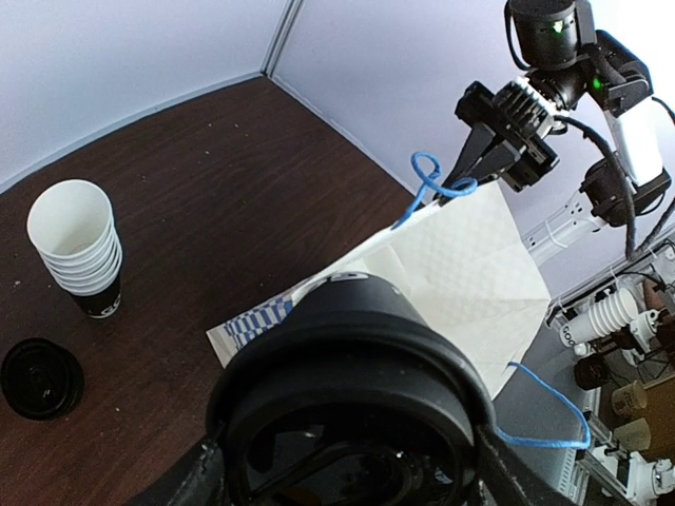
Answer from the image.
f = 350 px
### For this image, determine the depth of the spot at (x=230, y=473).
8.0 centimetres

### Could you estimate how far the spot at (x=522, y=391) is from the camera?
65.7 centimetres

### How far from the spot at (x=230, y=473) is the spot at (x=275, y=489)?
1.3 centimetres

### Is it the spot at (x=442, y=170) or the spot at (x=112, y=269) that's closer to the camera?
The spot at (x=112, y=269)

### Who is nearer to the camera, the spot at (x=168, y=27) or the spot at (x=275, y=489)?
The spot at (x=275, y=489)

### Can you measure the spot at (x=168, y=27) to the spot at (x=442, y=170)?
67.9 centimetres

